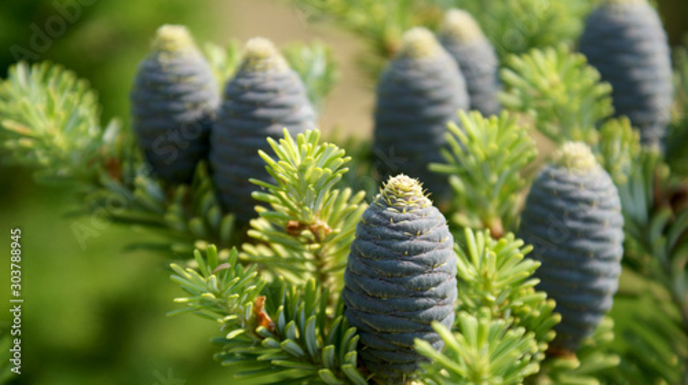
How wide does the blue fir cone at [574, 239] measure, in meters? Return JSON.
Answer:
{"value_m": 0.027}
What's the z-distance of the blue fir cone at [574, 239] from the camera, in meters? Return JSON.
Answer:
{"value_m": 0.283}
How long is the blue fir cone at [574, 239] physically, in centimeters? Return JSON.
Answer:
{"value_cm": 5.8}
